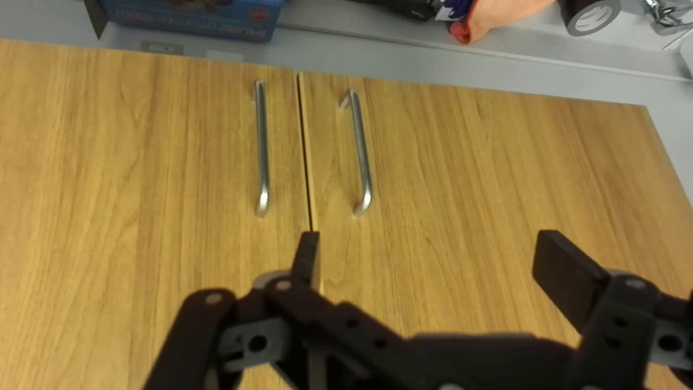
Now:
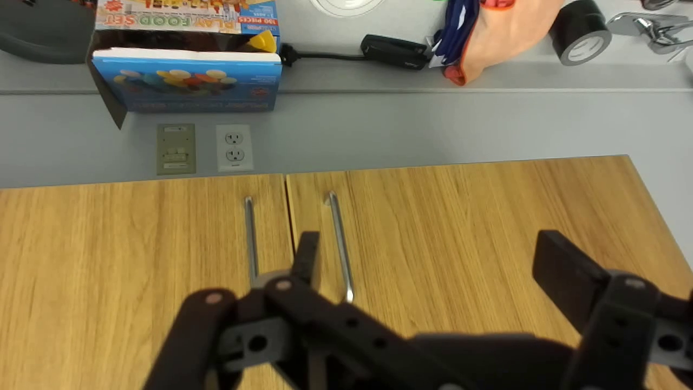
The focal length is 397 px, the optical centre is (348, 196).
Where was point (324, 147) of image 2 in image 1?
hidden
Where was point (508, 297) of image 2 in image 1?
[525, 225]
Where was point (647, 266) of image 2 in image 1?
[659, 213]
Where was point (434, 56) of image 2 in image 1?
[442, 7]
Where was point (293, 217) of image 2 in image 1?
[304, 115]
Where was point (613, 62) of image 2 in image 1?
[613, 42]
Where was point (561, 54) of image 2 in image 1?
[568, 22]
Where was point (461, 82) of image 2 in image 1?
[465, 41]
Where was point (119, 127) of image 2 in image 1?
[98, 36]
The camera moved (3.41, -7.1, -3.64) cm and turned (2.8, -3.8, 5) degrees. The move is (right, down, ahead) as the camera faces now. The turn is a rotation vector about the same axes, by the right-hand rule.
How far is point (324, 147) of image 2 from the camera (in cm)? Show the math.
Same point in image 1: hidden, so can't triangulate
Depth by eye ≈ 87.0 cm
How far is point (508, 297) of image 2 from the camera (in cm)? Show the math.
Same point in image 1: (525, 225)
Lens distortion: small
Without the rotation = (525, 225) rotated by (-2.8, 3.8, -5) degrees = (561, 229)
Shift in y = 229 - 297 = -68 px
Pixels from centre = 229 - 196 = 33 px
Depth = (focal length * move down - pixels from centre * move ahead) / shift = (397 * (-7.1) - 33 * (-3.64)) / (-68) = (-2818.7 - (-120.12)) / (-68) = -2698.58 / (-68) = 39.7 cm
